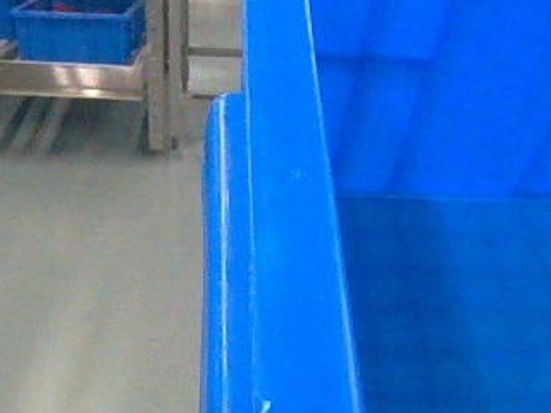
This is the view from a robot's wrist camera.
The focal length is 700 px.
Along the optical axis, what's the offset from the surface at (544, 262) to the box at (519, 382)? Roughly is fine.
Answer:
-4 cm.
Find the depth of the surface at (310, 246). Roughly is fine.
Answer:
11 cm.
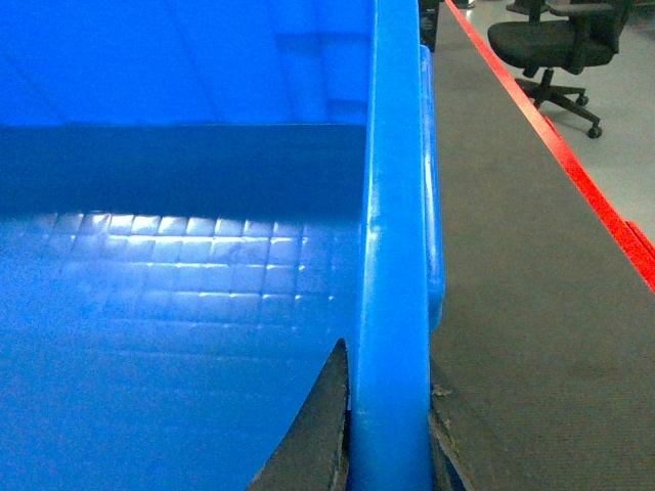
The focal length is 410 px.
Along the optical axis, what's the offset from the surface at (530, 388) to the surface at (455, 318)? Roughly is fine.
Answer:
6 cm.
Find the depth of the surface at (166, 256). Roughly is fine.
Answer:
28 cm.
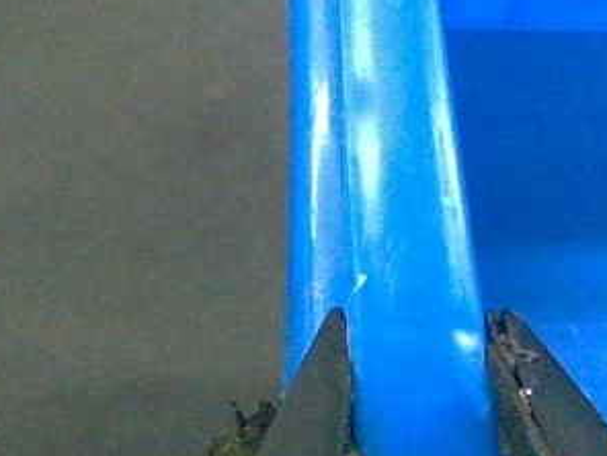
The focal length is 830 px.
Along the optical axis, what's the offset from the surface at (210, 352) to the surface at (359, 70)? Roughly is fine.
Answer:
-32 cm.
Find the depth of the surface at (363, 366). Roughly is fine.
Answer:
9 cm.
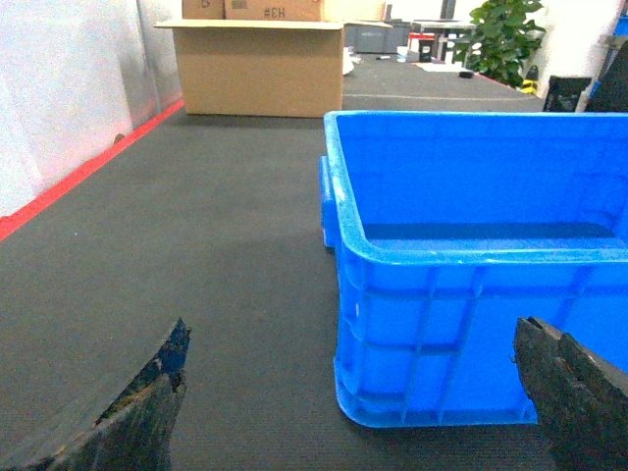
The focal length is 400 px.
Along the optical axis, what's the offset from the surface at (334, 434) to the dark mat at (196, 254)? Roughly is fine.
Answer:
21 cm.
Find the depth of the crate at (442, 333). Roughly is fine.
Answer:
26 cm.
